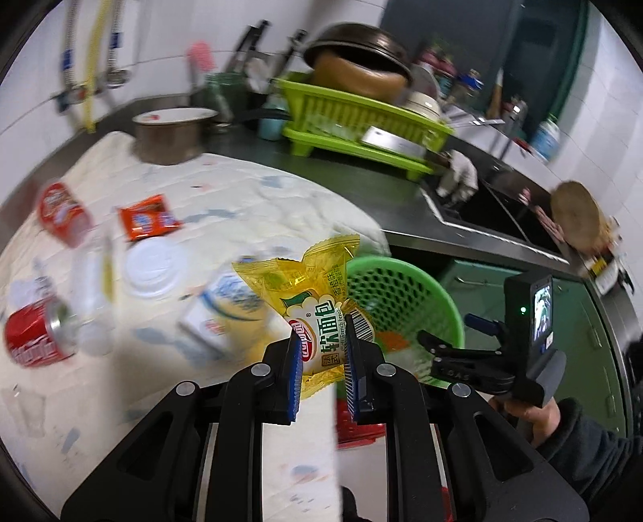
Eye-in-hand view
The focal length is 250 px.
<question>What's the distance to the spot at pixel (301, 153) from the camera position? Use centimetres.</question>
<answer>It's about 54.3cm away.</answer>
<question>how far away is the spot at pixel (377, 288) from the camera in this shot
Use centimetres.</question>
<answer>50.6cm from the camera.</answer>
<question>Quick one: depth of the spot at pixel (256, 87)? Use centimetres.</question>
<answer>Around 54.1cm.</answer>
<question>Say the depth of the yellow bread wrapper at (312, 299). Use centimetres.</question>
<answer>It's 12.8cm away.</answer>
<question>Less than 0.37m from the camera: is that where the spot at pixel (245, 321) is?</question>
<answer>yes</answer>
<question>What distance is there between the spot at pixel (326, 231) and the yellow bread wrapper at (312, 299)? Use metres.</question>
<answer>About 0.256m.</answer>
